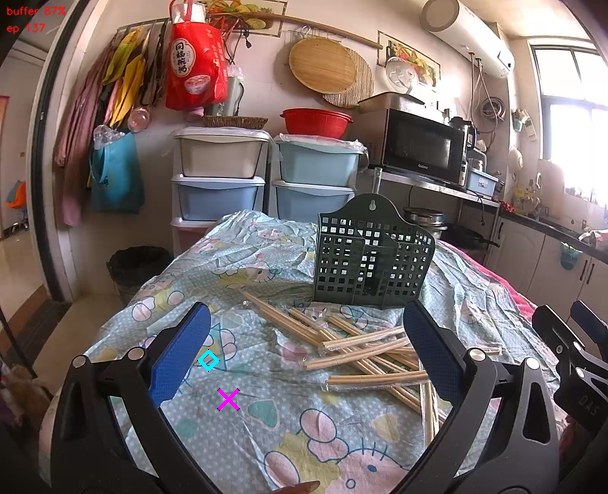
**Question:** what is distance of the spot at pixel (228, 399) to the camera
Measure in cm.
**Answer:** It's about 16.5 cm away.

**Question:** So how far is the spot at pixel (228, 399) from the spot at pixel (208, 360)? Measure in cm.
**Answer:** roughly 5.3 cm

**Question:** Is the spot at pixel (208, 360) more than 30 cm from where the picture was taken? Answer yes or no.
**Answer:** no

